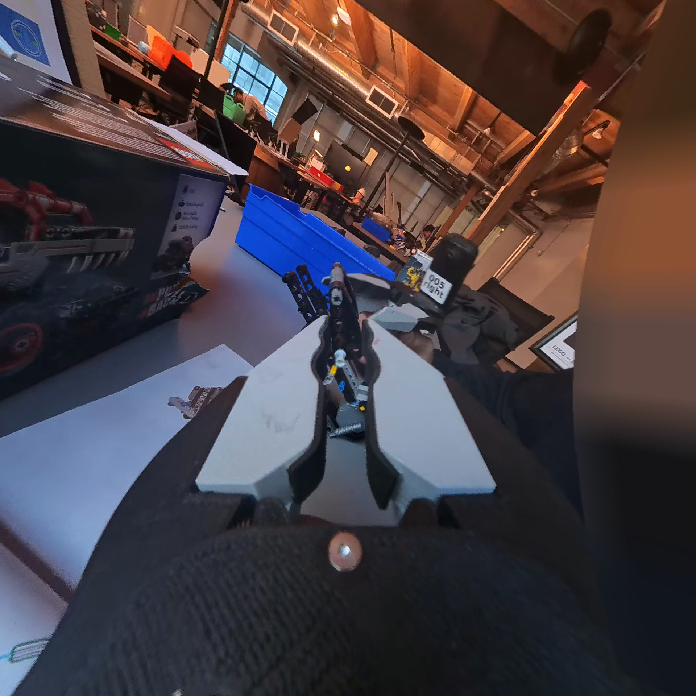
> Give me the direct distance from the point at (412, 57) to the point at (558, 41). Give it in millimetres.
2994
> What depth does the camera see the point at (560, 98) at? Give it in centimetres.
291.0
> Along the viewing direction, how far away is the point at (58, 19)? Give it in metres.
0.224
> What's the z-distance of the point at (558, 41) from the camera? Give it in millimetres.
2750
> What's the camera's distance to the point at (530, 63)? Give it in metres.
2.879
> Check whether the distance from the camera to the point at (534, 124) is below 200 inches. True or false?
true
